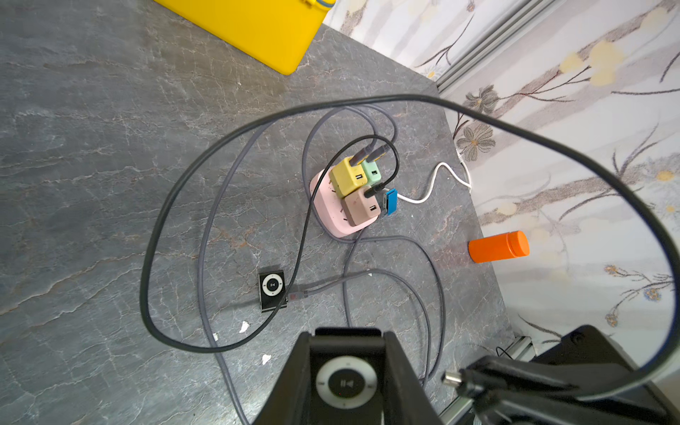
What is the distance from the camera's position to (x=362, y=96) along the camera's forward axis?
1.632 ft

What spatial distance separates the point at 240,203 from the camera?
0.289 meters

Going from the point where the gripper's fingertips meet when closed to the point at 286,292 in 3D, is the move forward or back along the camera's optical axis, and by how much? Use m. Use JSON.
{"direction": "forward", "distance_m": 0.185}

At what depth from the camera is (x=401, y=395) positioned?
64 mm

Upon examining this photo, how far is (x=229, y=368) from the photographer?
0.781ft

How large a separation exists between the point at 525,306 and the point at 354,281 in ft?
1.884

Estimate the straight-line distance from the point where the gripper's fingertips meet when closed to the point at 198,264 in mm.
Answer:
207

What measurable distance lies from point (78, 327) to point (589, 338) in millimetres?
359

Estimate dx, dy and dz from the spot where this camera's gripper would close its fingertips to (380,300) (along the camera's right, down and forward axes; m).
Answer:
(0.055, 0.083, 0.281)

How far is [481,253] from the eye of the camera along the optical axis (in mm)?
561

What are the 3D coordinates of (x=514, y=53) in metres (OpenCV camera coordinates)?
(0.464, -0.405, 0.655)

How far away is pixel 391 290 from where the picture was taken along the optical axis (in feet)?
1.298

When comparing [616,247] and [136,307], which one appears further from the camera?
[616,247]

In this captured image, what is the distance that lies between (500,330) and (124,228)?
717 mm

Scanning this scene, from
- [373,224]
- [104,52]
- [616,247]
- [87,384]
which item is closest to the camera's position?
[87,384]

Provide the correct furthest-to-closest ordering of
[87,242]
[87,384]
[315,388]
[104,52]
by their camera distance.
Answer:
1. [104,52]
2. [87,242]
3. [87,384]
4. [315,388]

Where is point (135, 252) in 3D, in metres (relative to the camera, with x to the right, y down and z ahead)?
(-0.196, 0.037, 0.220)

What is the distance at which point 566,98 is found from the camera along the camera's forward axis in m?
0.570

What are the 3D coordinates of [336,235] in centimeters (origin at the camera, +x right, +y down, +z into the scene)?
(-1.3, 3.5, 34.4)

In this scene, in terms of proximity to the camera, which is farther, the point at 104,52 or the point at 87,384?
the point at 104,52

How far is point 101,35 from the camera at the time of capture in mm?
252

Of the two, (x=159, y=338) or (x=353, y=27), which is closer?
(x=159, y=338)

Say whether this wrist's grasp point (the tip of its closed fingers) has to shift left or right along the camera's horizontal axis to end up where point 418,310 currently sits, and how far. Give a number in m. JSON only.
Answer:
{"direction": "right", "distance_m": 0.128}

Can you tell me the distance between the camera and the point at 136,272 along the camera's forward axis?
217 millimetres

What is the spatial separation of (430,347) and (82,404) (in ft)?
1.378

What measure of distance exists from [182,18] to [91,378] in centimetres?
38.0

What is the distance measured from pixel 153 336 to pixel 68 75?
0.803 feet
